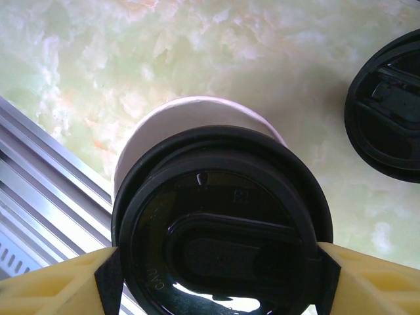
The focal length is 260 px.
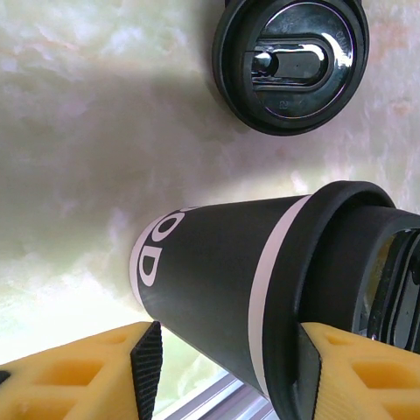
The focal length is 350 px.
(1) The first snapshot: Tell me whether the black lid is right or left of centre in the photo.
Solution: Right
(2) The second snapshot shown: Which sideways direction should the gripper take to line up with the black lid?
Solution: Right
